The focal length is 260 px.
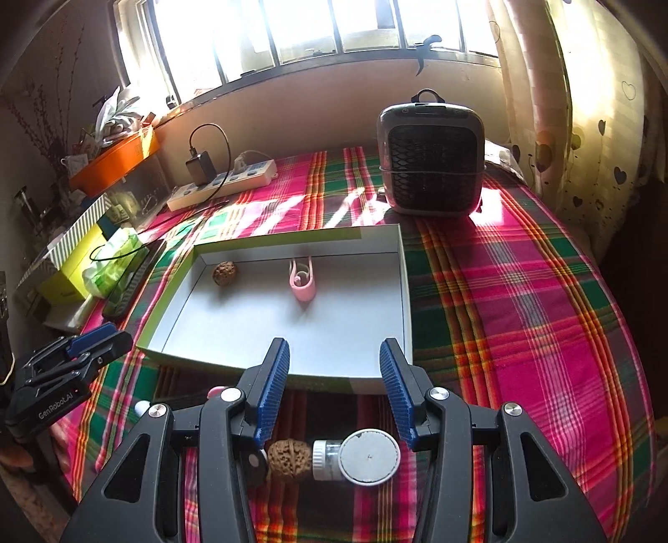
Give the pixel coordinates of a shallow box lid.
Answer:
[292, 334]

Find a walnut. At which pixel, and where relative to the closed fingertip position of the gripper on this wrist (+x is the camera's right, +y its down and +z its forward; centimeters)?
[224,272], offset (-11.5, -4.4, 12.7)

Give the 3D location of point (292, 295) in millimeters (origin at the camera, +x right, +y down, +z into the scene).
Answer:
(-38, 15, 245)

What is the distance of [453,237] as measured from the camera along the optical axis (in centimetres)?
26.1

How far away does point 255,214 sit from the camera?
36.9 cm

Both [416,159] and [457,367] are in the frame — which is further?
[416,159]

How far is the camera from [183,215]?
453 millimetres

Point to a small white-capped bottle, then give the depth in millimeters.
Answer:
(355, 457), 116 millimeters

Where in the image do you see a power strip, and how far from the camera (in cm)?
(221, 184), 43.8 cm

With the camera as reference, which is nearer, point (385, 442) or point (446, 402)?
point (446, 402)

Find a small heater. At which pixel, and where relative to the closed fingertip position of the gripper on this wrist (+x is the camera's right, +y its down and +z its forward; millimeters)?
[432,163], offset (103, -157, 103)

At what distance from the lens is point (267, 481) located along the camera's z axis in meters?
0.134

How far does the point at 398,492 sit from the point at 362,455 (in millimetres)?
47

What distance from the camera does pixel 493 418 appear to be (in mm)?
64

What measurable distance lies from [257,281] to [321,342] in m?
0.107

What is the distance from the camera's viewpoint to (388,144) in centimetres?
23.7

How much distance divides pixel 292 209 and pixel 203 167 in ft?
0.849

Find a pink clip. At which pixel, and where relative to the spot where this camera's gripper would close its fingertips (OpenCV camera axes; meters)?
(302, 281), offset (-0.030, -0.035, 0.113)

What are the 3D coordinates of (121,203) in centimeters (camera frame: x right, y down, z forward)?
(-52.0, -19.0, 45.5)

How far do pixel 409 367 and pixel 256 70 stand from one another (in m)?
0.648

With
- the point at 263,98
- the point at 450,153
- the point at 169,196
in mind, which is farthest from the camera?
the point at 169,196

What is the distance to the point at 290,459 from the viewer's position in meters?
0.124

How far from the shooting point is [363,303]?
22.3 cm
